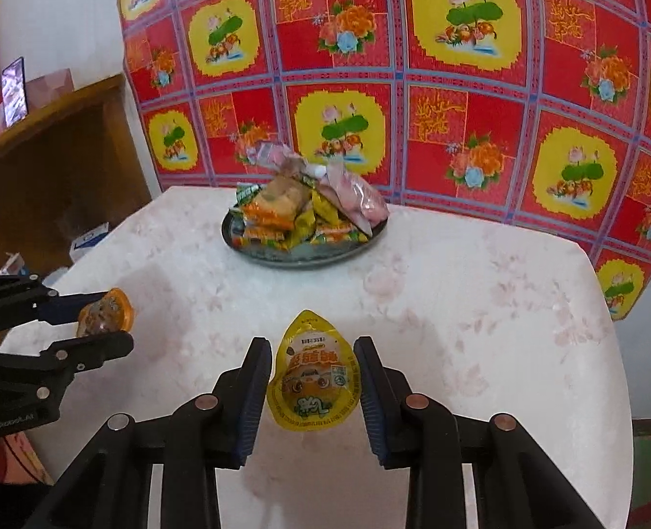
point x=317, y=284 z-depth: 252mm
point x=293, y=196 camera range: 288mm
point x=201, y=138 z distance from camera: 405mm
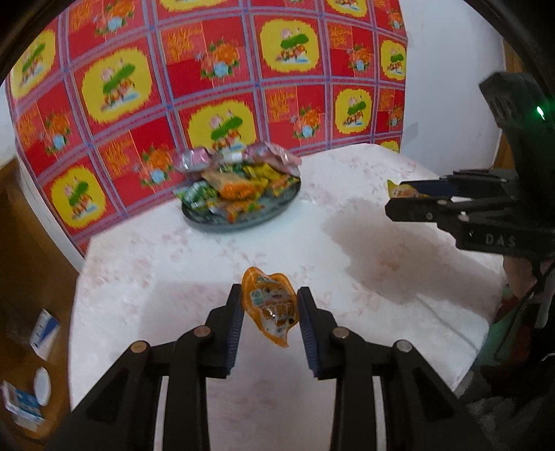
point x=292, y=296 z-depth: 109mm
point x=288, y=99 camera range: 325mm
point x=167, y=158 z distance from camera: 309mm
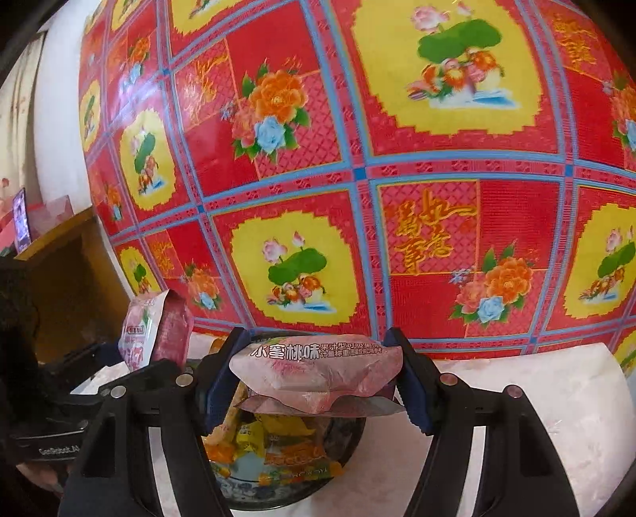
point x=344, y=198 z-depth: 155mm
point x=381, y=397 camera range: 91mm
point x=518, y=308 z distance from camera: 142mm
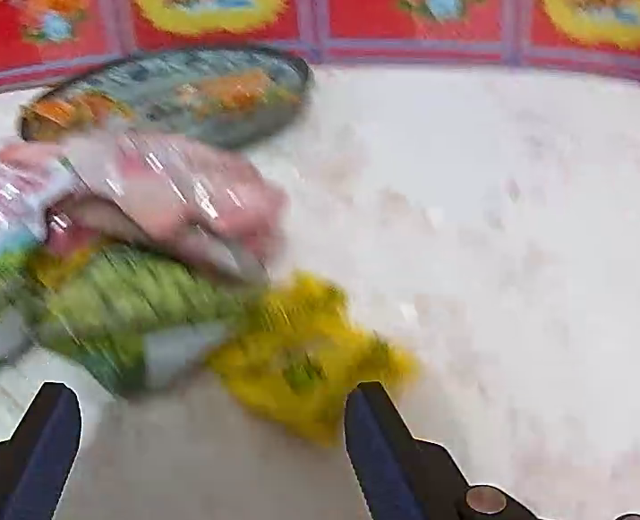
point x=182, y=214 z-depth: 148mm
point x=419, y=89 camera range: 326mm
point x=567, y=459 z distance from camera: 131mm
